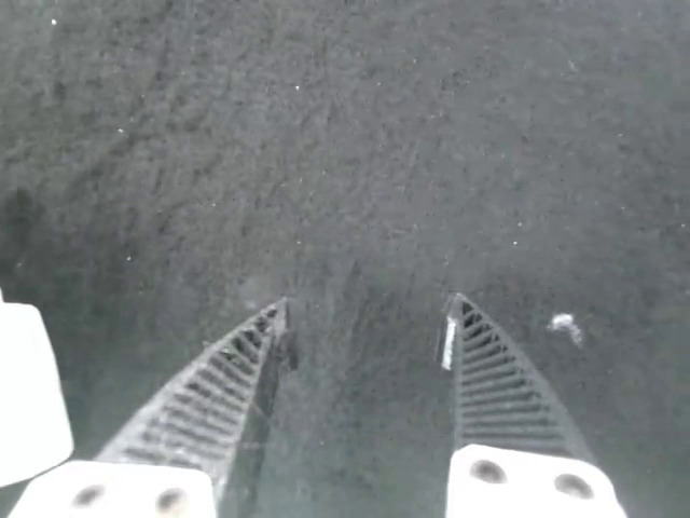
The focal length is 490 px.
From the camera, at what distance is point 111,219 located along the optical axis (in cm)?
15.7

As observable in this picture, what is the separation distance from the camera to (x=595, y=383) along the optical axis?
0.479 ft

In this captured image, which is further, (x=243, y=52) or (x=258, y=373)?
(x=243, y=52)

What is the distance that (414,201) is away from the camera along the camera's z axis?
154 mm

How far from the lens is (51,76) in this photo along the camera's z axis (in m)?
0.163

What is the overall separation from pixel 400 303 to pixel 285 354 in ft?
0.148

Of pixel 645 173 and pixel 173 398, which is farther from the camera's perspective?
pixel 645 173

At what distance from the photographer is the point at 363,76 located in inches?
6.32

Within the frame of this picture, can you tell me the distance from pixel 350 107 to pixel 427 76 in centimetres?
2.7

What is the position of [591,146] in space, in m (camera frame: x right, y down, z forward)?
(0.080, -0.033, 0.155)

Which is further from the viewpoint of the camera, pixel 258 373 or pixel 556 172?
pixel 556 172

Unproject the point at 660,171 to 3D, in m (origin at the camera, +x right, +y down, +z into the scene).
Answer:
(0.100, -0.025, 0.153)

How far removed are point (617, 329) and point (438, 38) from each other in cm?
10.7

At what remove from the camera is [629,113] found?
0.511ft

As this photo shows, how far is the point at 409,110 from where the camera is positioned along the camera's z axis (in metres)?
0.158

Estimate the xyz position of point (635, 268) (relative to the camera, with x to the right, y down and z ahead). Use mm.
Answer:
(90, 5, 150)

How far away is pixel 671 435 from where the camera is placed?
0.143 m

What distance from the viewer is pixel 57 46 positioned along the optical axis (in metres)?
0.165

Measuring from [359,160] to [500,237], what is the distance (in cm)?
5.1

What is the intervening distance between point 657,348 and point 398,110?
0.351ft
